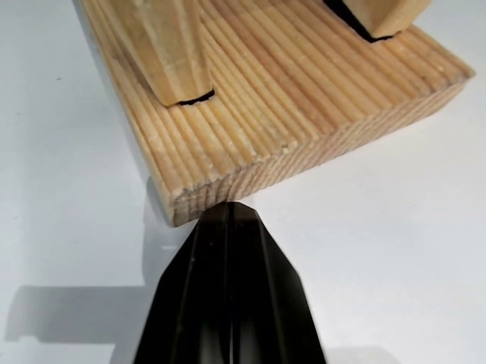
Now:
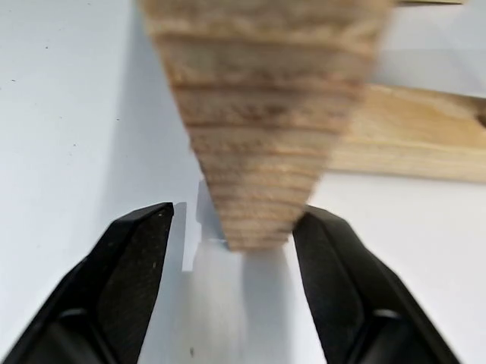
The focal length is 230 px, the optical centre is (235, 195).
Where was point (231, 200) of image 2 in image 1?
moved
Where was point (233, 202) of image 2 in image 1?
moved
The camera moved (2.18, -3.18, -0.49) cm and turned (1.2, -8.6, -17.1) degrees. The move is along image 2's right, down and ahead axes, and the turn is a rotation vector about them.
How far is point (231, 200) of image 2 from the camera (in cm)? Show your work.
Match in image 1: it moved, so can't triangulate
Estimated depth ~ 7.1 cm
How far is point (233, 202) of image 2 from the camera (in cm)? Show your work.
Match in image 1: it moved, so can't triangulate
Estimated depth ~ 7.2 cm
